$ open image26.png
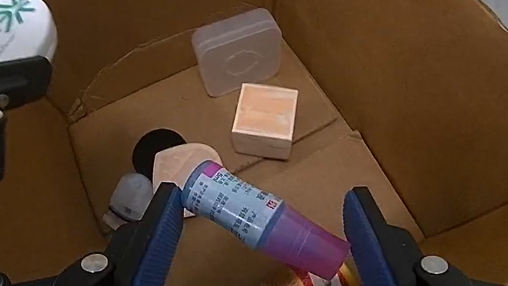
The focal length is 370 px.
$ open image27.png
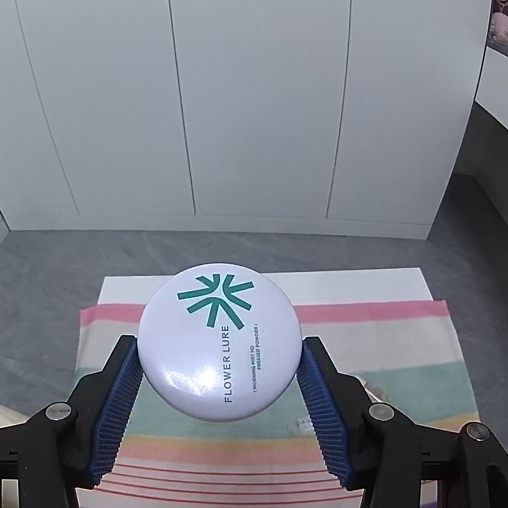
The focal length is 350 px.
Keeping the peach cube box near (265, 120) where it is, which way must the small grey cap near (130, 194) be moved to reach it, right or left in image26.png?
right
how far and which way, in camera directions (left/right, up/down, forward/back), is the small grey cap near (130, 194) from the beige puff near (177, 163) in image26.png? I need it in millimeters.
left: 43 mm, down: 29 mm, back: 5 mm
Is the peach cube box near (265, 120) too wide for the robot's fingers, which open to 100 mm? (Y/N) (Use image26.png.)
N
